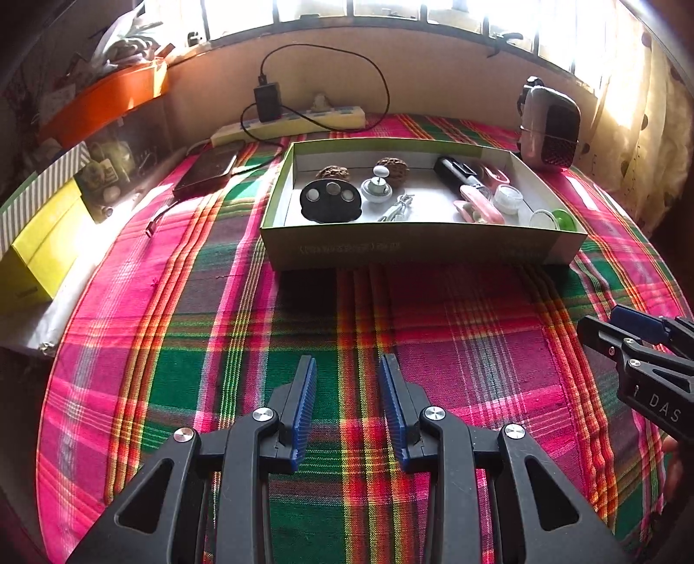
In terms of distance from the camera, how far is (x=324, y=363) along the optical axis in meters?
0.131

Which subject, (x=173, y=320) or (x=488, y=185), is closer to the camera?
(x=173, y=320)

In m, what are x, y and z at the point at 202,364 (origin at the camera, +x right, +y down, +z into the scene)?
(-0.081, 0.039, 0.131)

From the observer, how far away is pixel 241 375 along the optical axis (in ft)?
0.419

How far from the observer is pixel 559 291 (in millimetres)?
152

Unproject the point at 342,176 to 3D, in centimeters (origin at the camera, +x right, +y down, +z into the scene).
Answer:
(-0.3, -9.9, 20.8)

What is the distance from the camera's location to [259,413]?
77 mm

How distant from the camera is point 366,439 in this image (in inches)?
4.18

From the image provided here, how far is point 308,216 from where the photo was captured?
185 millimetres

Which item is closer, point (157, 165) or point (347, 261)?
point (347, 261)

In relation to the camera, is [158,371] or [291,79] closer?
[158,371]

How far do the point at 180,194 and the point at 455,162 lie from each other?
0.982 ft

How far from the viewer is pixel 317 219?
0.185 m

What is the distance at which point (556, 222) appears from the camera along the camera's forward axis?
150mm

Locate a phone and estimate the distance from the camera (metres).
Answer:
[211, 172], 0.262 metres

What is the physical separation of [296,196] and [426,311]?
0.498 ft

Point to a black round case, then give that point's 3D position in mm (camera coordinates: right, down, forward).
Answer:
[331, 201], at (-11, -69, 188)

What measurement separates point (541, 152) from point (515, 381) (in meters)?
0.336

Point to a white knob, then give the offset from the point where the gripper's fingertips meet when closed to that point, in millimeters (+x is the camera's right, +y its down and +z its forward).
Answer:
(376, 188), offset (24, -120, 69)

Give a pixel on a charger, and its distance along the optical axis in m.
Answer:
(267, 102), 0.334 m

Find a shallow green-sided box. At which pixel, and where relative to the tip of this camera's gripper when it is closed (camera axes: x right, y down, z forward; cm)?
(417, 250), offset (4.3, -6.2, 2.6)

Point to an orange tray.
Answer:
(104,100)

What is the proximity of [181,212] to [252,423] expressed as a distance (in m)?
0.250
